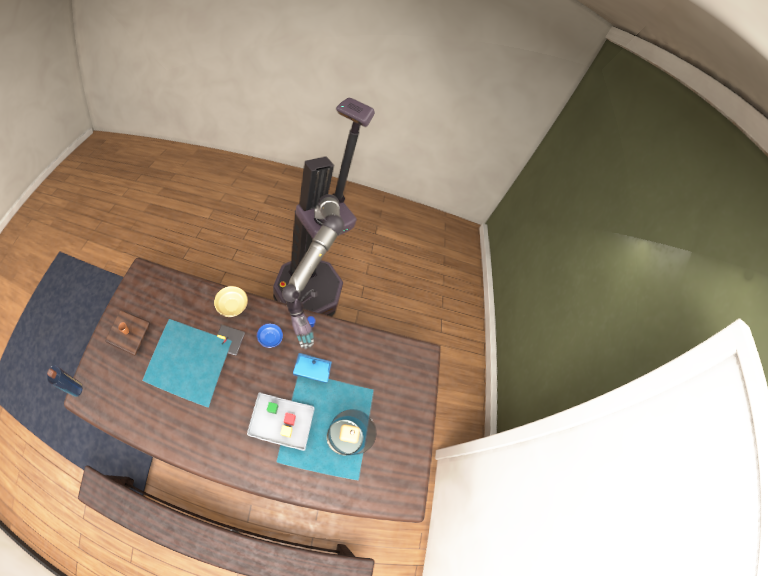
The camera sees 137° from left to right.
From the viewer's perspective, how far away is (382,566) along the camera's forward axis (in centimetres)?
162.3

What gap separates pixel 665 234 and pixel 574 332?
86.2cm

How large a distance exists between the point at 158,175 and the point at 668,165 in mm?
4514

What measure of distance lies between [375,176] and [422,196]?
1.944 ft

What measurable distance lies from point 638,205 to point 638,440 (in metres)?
1.388

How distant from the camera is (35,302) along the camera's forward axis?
169.4 cm

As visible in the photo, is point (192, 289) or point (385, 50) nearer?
point (192, 289)

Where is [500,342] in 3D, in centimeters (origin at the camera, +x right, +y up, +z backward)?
(104.0, -48.6, -271.9)

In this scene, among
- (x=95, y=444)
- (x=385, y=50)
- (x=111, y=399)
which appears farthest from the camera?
(x=385, y=50)

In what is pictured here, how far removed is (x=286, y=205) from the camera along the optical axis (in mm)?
3115

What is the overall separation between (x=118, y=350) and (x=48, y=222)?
2.716m

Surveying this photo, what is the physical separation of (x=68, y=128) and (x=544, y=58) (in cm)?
572.4

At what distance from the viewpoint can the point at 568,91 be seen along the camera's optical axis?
2258mm

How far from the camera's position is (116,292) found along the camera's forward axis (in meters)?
1.387

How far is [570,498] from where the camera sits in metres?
0.914

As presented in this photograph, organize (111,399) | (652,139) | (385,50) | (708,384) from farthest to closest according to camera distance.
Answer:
(385,50)
(652,139)
(111,399)
(708,384)

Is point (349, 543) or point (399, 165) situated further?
point (399, 165)

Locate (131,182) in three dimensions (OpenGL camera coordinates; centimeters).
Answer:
(-285.3, 119.2, -271.7)

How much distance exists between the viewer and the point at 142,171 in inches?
111.84

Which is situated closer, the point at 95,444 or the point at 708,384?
the point at 708,384

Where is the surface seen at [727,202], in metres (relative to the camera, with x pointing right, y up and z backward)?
(1.574, 0.392, -0.827)

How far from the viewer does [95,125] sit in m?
2.928

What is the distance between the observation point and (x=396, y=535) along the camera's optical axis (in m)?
1.778
